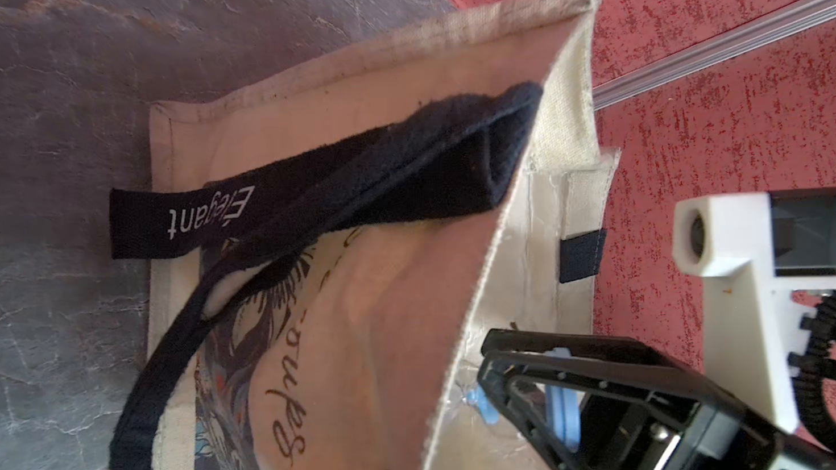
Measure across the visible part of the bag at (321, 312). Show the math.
Physical span: about 30.4 cm
Opposite edges: (149, 323), (591, 297)
Apparent span = sqrt((591 - 149)^2 + (323 - 297)^2) = 443 px
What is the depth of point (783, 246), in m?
0.148
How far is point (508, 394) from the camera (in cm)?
17.3
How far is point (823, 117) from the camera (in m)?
0.603
